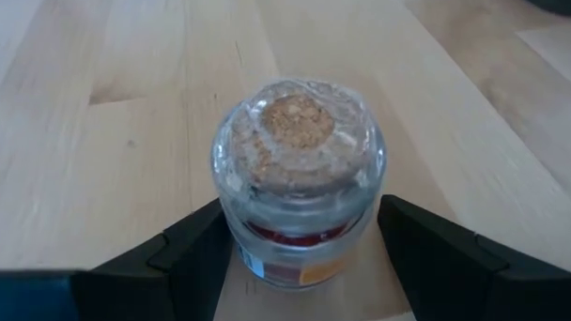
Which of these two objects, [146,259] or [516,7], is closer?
[146,259]

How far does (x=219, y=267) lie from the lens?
8.7 cm

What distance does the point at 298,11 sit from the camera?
0.175 metres

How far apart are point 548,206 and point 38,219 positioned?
178 millimetres

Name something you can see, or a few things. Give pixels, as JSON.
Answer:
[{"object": "small glass spice jar", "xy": [299, 177]}]

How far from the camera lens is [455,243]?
70 mm

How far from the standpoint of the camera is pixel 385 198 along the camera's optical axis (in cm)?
10.5

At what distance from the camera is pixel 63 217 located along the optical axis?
10.4cm

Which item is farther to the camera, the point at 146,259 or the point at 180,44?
the point at 180,44

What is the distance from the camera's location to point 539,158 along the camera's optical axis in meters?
0.119

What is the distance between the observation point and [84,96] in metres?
0.137

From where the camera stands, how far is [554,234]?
0.334ft

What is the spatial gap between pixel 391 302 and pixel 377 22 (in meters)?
0.144

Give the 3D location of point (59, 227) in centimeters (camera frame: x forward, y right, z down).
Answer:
(10.2, -7.7, 2.3)

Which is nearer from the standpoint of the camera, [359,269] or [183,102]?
[359,269]

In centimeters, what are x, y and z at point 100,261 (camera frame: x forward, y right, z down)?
(9.6, -5.9, 3.2)

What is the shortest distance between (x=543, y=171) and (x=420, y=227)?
0.072m

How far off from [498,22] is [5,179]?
0.246 m
